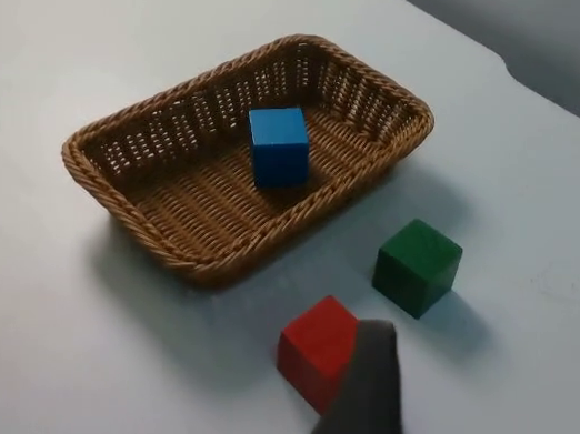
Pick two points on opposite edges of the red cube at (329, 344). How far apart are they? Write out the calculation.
Real span ≈ 6.7 cm
Endpoints: (291, 383), (355, 319)
Span in the image = √((355 − 291)² + (383 − 319)²) = 91 px
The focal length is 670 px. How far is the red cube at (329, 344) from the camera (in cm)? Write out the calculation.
Depth = focal length × real span ÷ span in the image = 670 × 6.7 ÷ 91 = 49.3 cm
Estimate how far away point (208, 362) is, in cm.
50.8
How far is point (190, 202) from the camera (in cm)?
61.3
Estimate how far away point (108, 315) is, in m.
0.529
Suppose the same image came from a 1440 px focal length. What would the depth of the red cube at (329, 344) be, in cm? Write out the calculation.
Depth = focal length × real span ÷ span in the image = 1440 × 6.7 ÷ 91 = 106.0 cm
